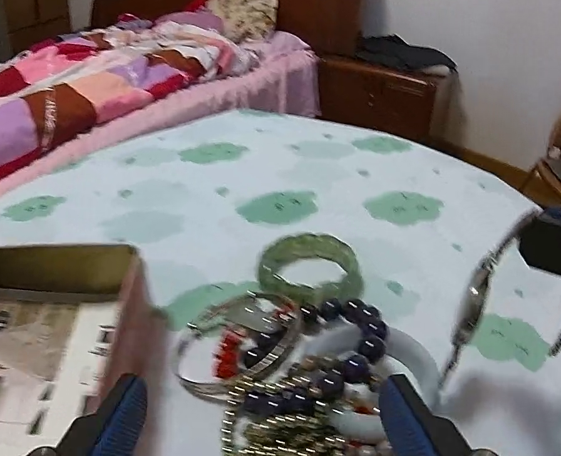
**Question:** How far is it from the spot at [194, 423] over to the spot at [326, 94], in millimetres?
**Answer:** roughly 1626 mm

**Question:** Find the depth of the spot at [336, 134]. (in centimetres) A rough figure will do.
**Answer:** roughly 43 cm

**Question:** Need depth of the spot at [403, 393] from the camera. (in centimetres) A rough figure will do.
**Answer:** roughly 10 cm

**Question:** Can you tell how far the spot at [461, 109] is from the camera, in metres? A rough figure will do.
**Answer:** roughly 1.67 m

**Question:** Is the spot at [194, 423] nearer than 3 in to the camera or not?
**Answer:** no

